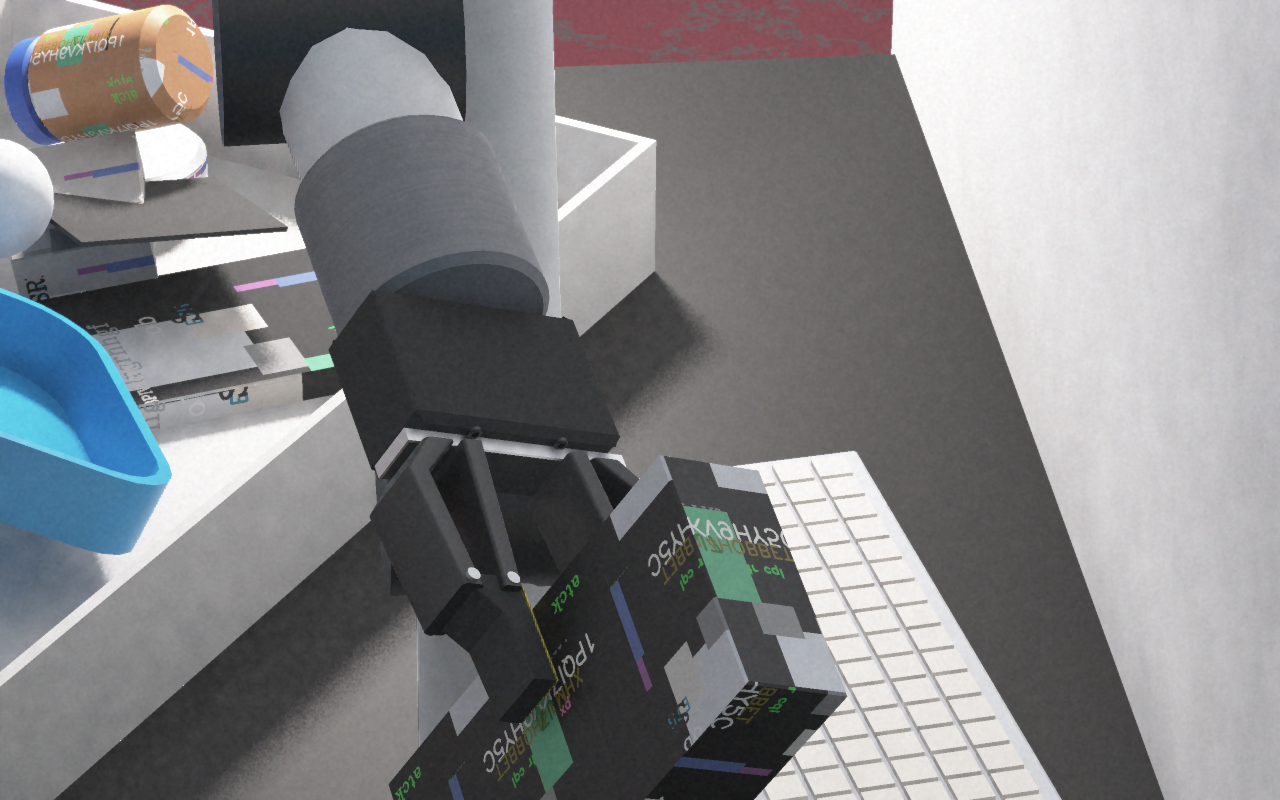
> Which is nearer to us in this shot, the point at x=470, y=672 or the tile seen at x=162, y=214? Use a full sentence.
Out of the point at x=470, y=672 and the tile seen at x=162, y=214, closest to the camera is the point at x=470, y=672.
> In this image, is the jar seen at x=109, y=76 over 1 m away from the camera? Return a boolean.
true
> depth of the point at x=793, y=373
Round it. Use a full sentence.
Measured from the camera, the point at x=793, y=373 is 2.2 m away.
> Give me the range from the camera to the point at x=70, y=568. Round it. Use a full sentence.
Judging by eye, the point at x=70, y=568 is 2.0 m from the camera.
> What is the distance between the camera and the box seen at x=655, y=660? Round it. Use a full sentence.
In this image, the depth of the box seen at x=655, y=660 is roughly 1.3 m.
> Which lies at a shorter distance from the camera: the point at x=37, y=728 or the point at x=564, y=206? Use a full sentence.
Of the point at x=37, y=728 and the point at x=564, y=206, the lower depth value goes to the point at x=37, y=728.
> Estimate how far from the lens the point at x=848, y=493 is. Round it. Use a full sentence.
The z-distance from the camera to the point at x=848, y=493 is 2.0 m.
